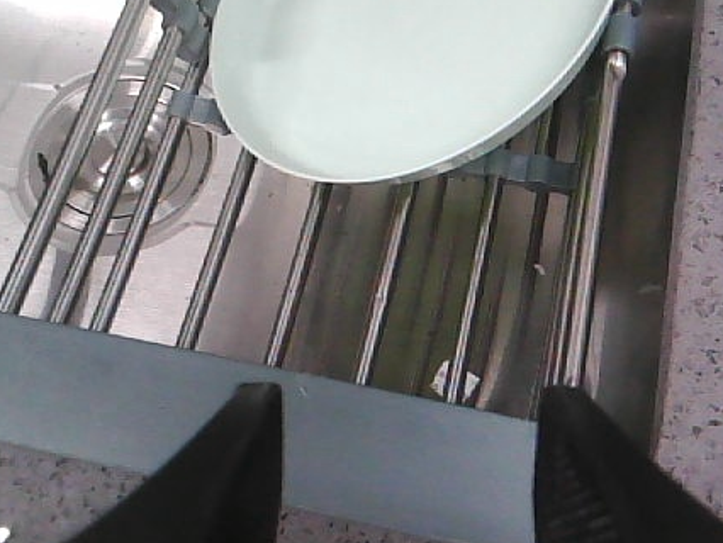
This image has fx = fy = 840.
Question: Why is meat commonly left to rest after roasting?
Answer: Resting allows the juices to redistribute, so the meat stays moist when it is carved.

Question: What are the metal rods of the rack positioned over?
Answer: The metal rods are positioned over a metal sink.

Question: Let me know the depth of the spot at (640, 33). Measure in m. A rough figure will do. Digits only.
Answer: 0.31

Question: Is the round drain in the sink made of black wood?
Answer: No, the drain is shiny metal.

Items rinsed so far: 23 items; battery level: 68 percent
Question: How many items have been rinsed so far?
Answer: 23 items

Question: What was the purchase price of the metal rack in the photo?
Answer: The photo cannot show that.

